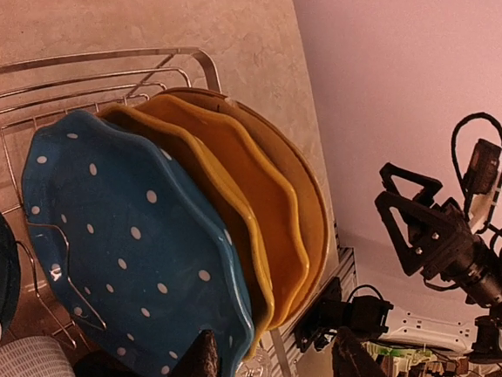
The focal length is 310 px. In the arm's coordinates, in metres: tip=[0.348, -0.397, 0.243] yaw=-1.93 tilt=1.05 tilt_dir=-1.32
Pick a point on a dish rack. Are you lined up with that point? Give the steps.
Dish rack: pixel (35, 92)
Spot straight below the gripper: (79, 269)
Gap right in the picture ≈ -0.035 m
Gap up in the picture ≈ 0.147 m
Picture right, in the arm's axes = (cos(yaw), sin(yaw)) = (cos(-1.93), sin(-1.93)) = (-0.352, -0.936)
Picture up, in the arm's axes = (-sin(yaw), cos(yaw)) = (0.936, -0.352)
Move = gap right × picture right + gap up × picture up = -0.035 × (-0.352, -0.936) + 0.147 × (0.936, -0.352) = (0.150, -0.019) m
Target = tip + move = (0.348, -0.397) + (0.150, -0.019) = (0.498, -0.416) m
Distance to move = √(0.150² + (-0.019)²) = 0.151 m
Lined up (within 0.02 m)? 0.151 ≥ 0.02, so no
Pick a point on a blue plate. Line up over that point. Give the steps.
Blue plate: pixel (154, 262)
Spot straight below the gripper: (79, 269)
Gap right in the picture ≈ 0.017 m
Gap up in the picture ≈ 0.015 m
Picture right, in the arm's axes = (cos(yaw), sin(yaw)) = (cos(-1.93), sin(-1.93)) = (-0.352, -0.936)
Picture up, in the arm's axes = (-sin(yaw), cos(yaw)) = (0.936, -0.352)
Move = gap right × picture right + gap up × picture up = 0.017 × (-0.352, -0.936) + 0.015 × (0.936, -0.352) = (0.008, -0.021) m
Target = tip + move = (0.348, -0.397) + (0.008, -0.021) = (0.356, -0.418) m
Distance to move = √(0.008² + (-0.021)²) = 0.022 m
Lined up to begin with (within 0.02 m)? 0.022 ≥ 0.02, so no
